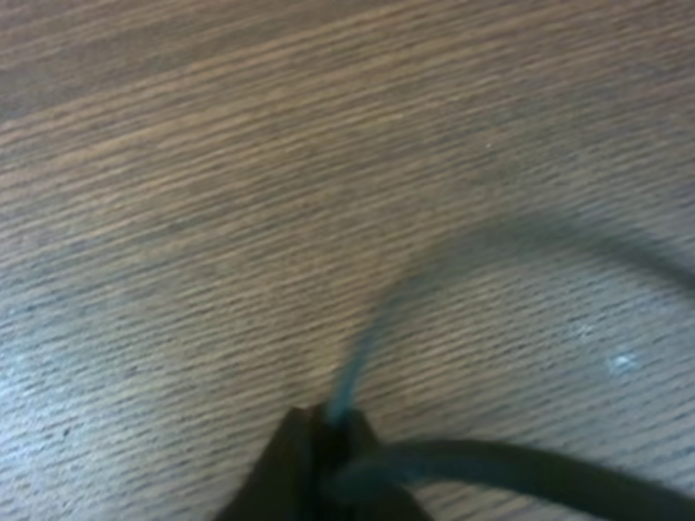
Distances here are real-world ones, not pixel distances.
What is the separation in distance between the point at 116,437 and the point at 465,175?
9.8cm

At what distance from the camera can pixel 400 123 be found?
0.11 m

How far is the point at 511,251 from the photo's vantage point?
110 mm

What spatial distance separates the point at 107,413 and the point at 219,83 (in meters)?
0.08

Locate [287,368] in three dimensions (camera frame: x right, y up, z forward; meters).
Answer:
(-0.013, -0.024, 0.103)

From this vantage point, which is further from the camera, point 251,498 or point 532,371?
point 532,371

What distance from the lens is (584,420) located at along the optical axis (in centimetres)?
10.4

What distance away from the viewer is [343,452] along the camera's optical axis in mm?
100

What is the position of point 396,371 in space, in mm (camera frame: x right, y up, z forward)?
(11, -24, 104)

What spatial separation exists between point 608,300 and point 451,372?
0.132 feet

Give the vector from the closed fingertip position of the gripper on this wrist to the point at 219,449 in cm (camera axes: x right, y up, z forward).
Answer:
(-2.3, -0.6, 0.5)

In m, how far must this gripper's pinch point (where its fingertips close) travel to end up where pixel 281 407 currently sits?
0.01

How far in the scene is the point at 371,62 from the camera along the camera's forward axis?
0.12 metres

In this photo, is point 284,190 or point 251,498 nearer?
point 251,498

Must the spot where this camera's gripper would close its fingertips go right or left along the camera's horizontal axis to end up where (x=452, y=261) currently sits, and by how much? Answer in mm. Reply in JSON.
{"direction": "right", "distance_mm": 28}

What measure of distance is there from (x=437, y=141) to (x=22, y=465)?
0.12 m

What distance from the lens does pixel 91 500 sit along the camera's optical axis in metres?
0.10

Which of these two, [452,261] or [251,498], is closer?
[251,498]

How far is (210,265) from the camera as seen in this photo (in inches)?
4.18

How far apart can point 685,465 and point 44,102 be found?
0.17m

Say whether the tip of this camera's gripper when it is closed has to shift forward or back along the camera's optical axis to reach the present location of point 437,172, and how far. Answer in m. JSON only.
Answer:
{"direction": "forward", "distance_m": 0.018}

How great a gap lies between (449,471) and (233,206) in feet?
0.25

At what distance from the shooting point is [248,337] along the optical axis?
104 millimetres

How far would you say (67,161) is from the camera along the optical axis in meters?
0.11

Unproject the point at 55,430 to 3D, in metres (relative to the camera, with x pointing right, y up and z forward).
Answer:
(-0.063, -0.037, 0.098)
